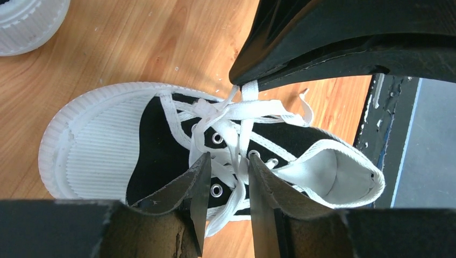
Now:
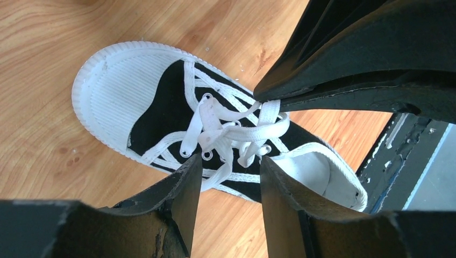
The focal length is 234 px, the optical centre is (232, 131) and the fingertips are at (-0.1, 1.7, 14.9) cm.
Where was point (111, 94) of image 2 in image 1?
[89, 164]
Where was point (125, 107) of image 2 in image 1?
[110, 173]
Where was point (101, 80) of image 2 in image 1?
[72, 153]
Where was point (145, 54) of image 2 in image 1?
[113, 104]
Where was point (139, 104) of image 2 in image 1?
[125, 162]
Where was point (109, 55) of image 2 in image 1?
[71, 120]
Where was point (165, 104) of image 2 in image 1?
[153, 151]
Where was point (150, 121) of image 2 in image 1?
[143, 176]
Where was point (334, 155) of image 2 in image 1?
[341, 144]
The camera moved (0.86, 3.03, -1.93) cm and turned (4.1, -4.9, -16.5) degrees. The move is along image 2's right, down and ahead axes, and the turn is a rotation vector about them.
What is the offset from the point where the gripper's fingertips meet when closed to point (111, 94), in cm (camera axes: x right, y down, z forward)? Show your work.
In image 1: (89, 164)
Lens distortion: small
Corrected for the turn = (89, 164) rotated by (-4.1, 4.9, 16.5) degrees = (109, 141)
Disparity in y = 141 − 94 = 47 px
Pixels from centre = 141 − 131 = 10 px
Depth = (focal length × move down − pixels from centre × move ahead) / disparity = (234 × 3.03 − 10 × (-1.93)) / 47 = (709.02 − (-19.3)) / 47 = 728.32 / 47 = 15.5 cm
Right of the camera = (x − centre x) × depth / focal length = (111 − 232) × 15.5 / 234 = -8.0 cm
Down from the camera = (y − centre y) × depth / focal length = (94 − 131) × 15.5 / 234 = -2.5 cm
From the fingertips = (right, down, depth) − fingertips = (-8.0, -2.5, 15.5) − (-0.1, 1.7, 14.9) = (-7.9, -4.2, 0.6) cm
Between the fingers? no
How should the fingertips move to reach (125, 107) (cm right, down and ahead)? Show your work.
In image 1: (110, 173)
Lens distortion: small
Corrected for the turn = (110, 173) rotated by (-4.1, 4.9, 16.5) degrees = (124, 155)
Disparity in y = 155 − 107 = 48 px
Pixels from centre = 155 − 131 = 24 px
Depth = (focal length × move down − pixels from centre × move ahead) / disparity = (234 × 3.03 − 24 × (-1.93)) / 48 = (709.02 − (-46.32)) / 48 = 755.34 / 48 = 15.7 cm
Right of the camera = (x − centre x) × depth / focal length = (125 − 232) × 15.7 / 234 = -7.2 cm
Down from the camera = (y − centre y) × depth / focal length = (107 − 131) × 15.7 / 234 = -1.6 cm
From the fingertips = (right, down, depth) − fingertips = (-7.2, -1.6, 15.7) − (-0.1, 1.7, 14.9) = (-7.1, -3.3, 0.8) cm
Between the fingers? no
